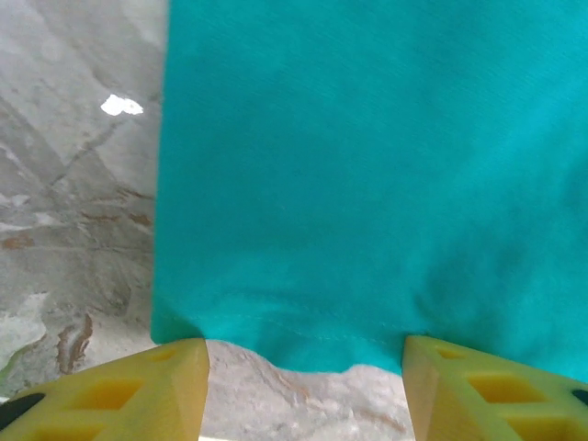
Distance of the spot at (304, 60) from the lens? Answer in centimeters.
6.6
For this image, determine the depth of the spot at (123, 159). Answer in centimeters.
7.2
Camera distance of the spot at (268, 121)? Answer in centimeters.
7.0
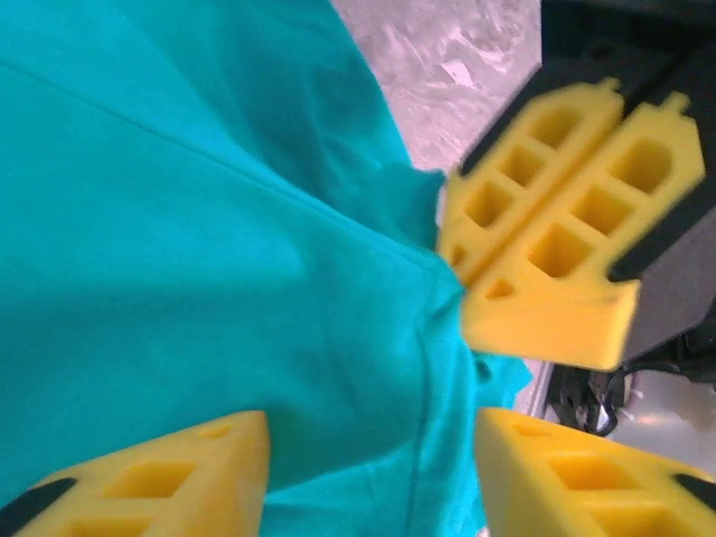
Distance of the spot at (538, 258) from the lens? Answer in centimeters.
9.7
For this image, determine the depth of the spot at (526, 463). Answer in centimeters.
6.6
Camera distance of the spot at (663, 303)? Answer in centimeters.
9.2
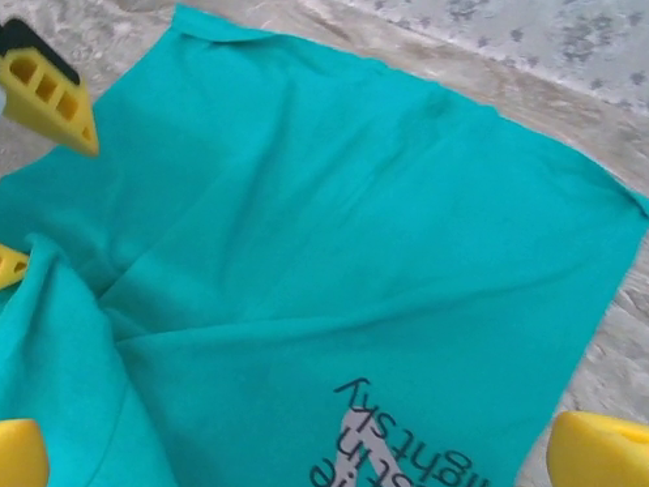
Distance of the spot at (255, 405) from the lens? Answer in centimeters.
24.9
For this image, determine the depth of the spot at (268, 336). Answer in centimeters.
27.1
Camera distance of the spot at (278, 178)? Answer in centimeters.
34.5
